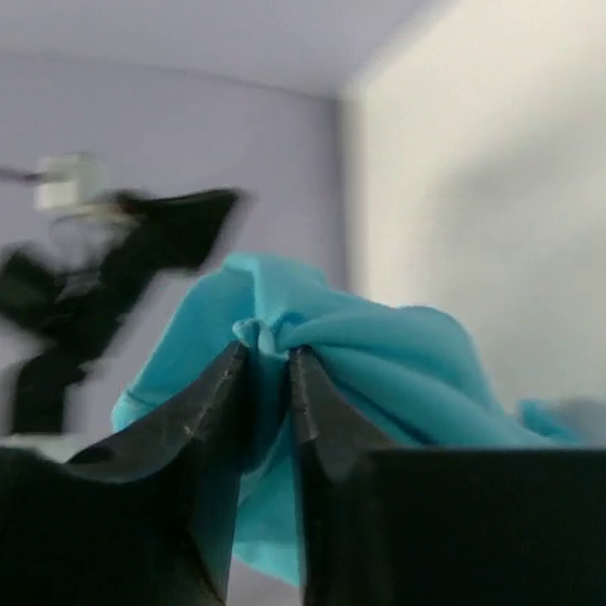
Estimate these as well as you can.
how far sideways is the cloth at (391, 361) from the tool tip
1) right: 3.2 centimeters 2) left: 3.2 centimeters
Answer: 1) right: 3.2 centimeters
